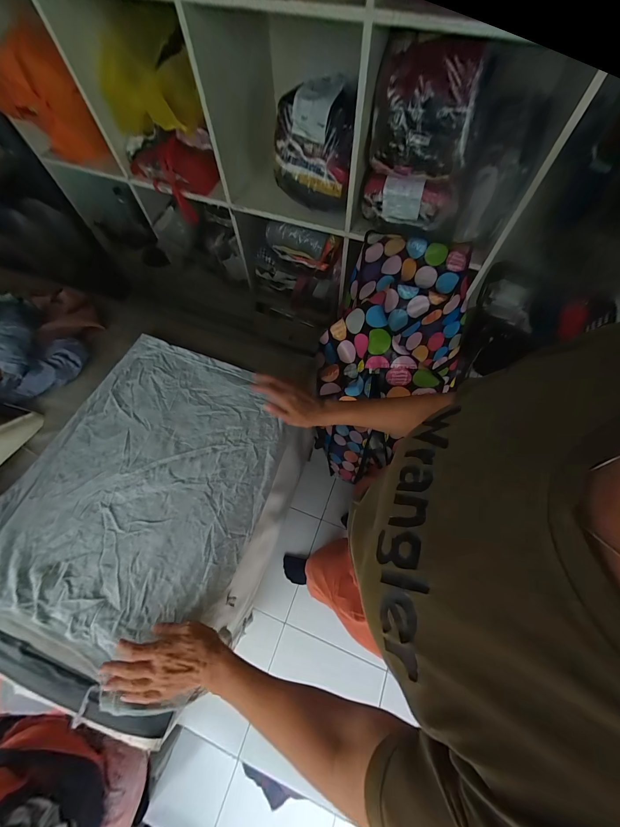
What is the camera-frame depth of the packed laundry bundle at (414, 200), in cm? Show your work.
Edges: (361, 193), (456, 208)
True size across the view: about 27.9 cm
Apparent size = sqrt((456 - 361)^2 + (208 - 193)^2) = 96 px
Focal length: about 290 px
Depth = focal length * true size / apparent size = 290 * 27.9 / 96 = 84.3 cm
